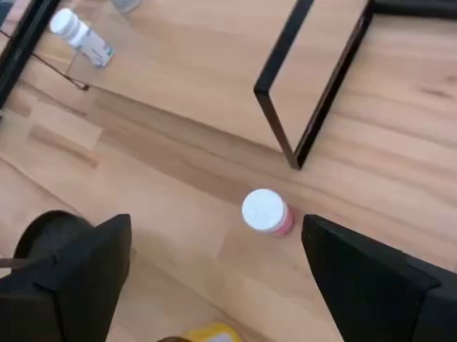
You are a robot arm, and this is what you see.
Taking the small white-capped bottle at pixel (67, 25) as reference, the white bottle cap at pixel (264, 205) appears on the right side in the photo.
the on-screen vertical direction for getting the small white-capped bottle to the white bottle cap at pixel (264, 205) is down
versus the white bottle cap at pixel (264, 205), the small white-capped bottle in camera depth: farther
